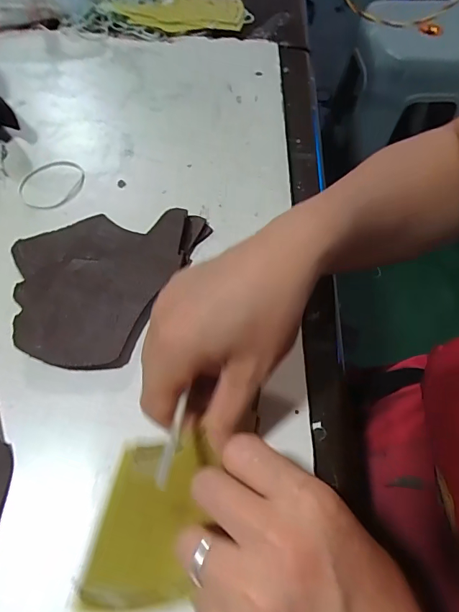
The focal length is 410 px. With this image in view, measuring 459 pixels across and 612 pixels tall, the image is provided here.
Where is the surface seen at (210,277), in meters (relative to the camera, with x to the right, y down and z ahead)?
(-0.010, -0.015, 0.221)

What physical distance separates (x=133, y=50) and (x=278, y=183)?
0.854 feet

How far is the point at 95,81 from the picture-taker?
43.7 centimetres

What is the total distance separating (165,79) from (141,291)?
26.9 centimetres

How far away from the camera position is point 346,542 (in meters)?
0.17

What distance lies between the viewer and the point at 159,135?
1.311 ft

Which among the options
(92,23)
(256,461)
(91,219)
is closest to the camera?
(256,461)

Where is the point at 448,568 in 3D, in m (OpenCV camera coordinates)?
(0.144, 0.173, 0.271)

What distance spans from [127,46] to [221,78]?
12.4 centimetres

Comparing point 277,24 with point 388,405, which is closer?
point 388,405

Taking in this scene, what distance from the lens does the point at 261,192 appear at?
0.36 m

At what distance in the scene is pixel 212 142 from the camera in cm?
39.9

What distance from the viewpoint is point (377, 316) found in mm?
1016

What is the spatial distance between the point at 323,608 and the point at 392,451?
19.4cm

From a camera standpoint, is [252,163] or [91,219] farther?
[252,163]

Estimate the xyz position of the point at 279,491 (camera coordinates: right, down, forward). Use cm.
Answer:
(2.2, 8.2, 18.2)

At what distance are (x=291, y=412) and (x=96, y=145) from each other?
30.2 cm

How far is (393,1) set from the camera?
115.0 cm

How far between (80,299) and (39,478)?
0.393ft

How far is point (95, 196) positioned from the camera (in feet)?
1.20

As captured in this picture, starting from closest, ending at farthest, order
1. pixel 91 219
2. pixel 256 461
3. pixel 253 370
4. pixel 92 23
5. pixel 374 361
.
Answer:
pixel 256 461 → pixel 253 370 → pixel 91 219 → pixel 92 23 → pixel 374 361

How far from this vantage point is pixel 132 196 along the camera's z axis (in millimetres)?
363
